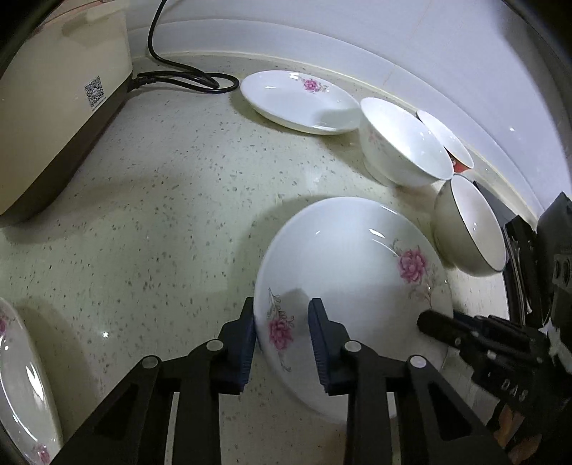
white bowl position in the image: column 404, row 143
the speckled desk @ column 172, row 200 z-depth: 15.2 cm.
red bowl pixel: column 447, row 143
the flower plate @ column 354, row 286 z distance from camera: 15.6 cm.
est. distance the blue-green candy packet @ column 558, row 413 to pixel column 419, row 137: No blue-green candy packet visible.
